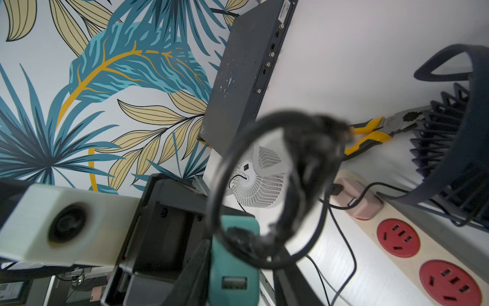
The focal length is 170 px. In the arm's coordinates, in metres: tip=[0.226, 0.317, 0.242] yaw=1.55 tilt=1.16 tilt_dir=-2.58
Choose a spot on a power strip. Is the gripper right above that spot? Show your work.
Power strip: at (442, 285)
Where the gripper would land: (371, 240)
Error right in the picture: about 0.049 m
Error up in the picture: about -0.034 m
Picture right, in the arm's axes = (cos(yaw), sin(yaw)) = (cos(1.55), sin(1.55)) = (0.021, 1.000)
Picture up, in the arm's axes = (-sin(yaw), cos(yaw)) = (-1.000, 0.021)
Move = error right * picture right + error up * picture up = 0.049 * (0.021, 1.000) + (-0.034) * (-1.000, 0.021) = (0.035, 0.048) m
Target = tip + move = (0.226, 0.317) + (0.035, 0.048) = (0.261, 0.365) m
Distance to move = sqrt(0.035^2 + 0.048^2) = 0.059 m
Lined up (within 0.02 m)? 0.059 >= 0.02, so no
